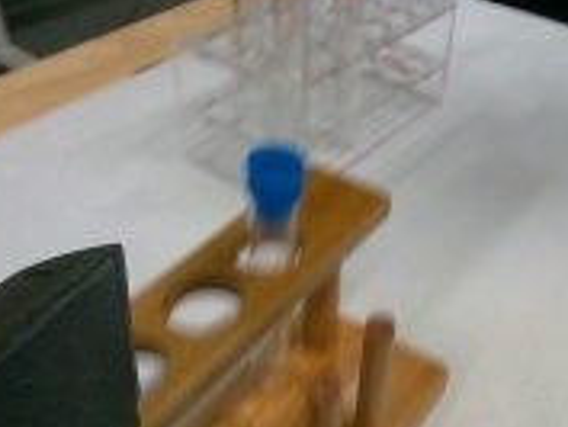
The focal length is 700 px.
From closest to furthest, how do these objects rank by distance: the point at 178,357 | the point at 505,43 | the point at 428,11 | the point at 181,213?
the point at 178,357, the point at 181,213, the point at 428,11, the point at 505,43

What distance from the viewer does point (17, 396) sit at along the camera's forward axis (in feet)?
0.229

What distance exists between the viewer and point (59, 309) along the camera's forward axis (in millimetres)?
76

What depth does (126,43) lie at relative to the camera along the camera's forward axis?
1.902 ft

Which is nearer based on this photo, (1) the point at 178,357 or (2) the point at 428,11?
(1) the point at 178,357

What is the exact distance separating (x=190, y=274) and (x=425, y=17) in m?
0.255

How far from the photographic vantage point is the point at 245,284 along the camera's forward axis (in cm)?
20.7

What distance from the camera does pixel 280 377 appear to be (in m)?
0.267

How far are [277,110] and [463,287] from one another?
0.407 feet

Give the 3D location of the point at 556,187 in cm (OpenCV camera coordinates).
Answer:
(15.7, -1.5, 38.5)

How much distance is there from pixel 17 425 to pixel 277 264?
0.474 ft

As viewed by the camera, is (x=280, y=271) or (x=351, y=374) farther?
(x=351, y=374)

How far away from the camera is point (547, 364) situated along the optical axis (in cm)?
28.4

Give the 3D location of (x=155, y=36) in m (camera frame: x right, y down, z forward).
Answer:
(-0.099, -0.140, 0.588)

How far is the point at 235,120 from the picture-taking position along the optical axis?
38.9cm

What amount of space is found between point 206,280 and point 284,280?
0.073ft

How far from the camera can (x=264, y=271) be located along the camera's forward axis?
21.1 cm

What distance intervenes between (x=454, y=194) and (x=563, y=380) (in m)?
0.136

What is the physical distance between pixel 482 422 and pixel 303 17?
195 millimetres

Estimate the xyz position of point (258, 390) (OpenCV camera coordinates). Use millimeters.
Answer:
(-9, 66, 262)

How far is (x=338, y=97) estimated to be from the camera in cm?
38.6

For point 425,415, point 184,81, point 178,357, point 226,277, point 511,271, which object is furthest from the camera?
point 184,81

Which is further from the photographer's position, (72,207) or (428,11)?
(428,11)
